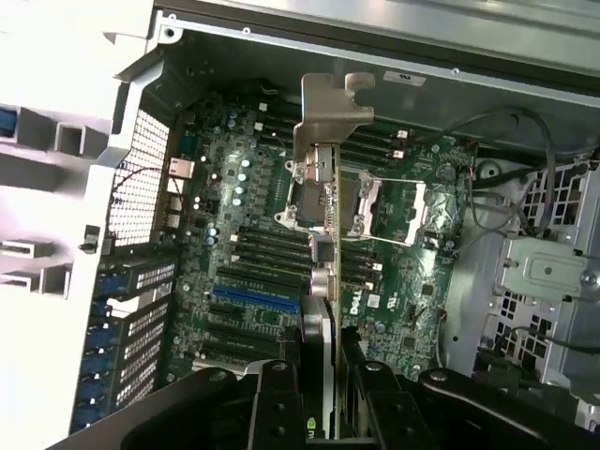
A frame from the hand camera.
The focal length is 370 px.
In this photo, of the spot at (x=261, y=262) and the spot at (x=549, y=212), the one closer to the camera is the spot at (x=549, y=212).
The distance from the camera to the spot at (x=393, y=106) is 34.2 cm.
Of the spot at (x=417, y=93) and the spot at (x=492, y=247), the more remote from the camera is the spot at (x=492, y=247).
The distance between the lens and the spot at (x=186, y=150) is 38.5 cm.
